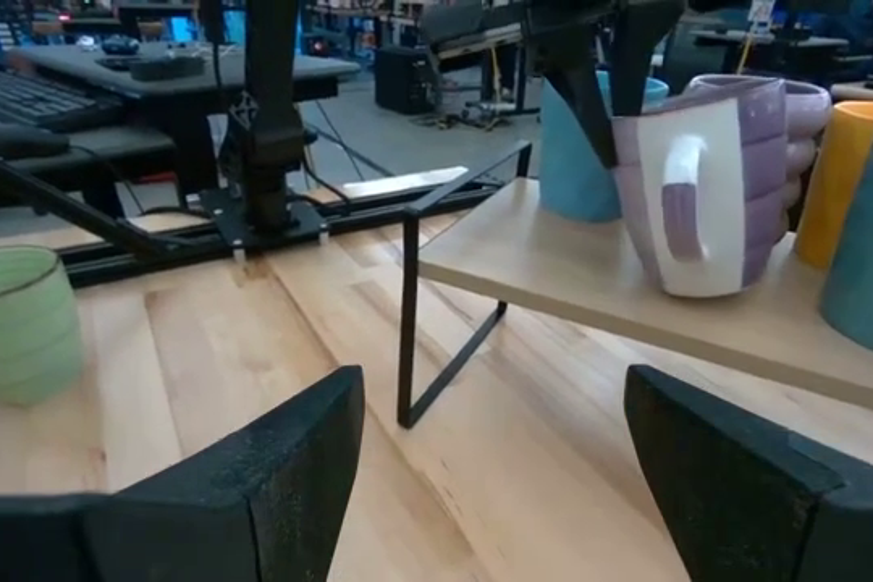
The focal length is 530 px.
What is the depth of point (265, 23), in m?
0.513
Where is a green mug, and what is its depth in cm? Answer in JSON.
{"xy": [8, 312], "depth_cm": 36.6}
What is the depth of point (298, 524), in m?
0.071
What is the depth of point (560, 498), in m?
0.358
